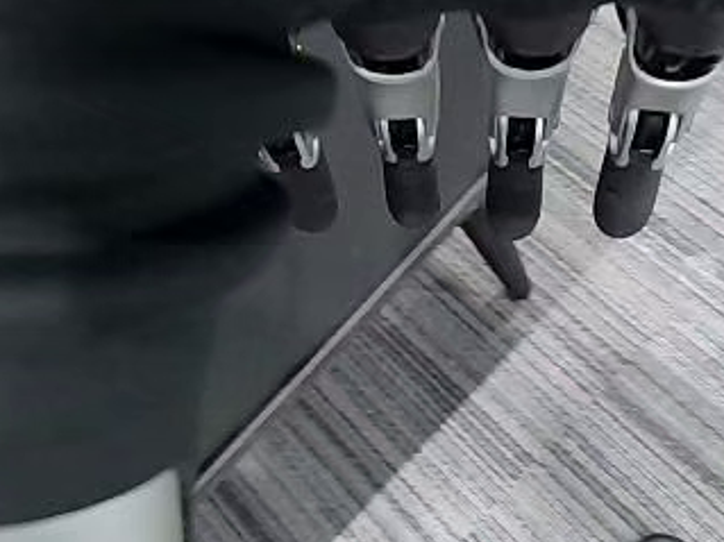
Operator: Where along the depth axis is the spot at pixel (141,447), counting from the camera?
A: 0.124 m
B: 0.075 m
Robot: B
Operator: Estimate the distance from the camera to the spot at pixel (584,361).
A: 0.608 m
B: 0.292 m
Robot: A
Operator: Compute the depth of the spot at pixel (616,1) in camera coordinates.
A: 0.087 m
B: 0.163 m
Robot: A
